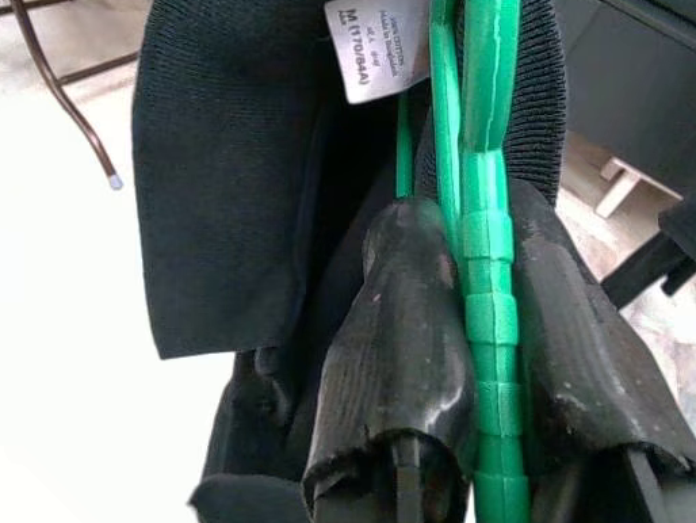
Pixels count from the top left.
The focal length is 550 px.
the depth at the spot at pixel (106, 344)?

Somewhere near 34.0 inches.

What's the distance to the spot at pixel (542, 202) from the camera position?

I'd estimate 3.3 inches.

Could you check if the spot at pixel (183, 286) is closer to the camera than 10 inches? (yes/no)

yes

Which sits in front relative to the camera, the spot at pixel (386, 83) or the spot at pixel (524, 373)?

The spot at pixel (524, 373) is in front.

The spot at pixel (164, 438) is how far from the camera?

31.5 inches or so.

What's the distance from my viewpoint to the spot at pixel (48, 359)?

The depth is 32.4 inches.

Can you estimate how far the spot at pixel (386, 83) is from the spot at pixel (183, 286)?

Straight line: 3.4 inches.

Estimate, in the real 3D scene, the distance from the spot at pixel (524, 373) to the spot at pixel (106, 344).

It comes to 35.4 inches.

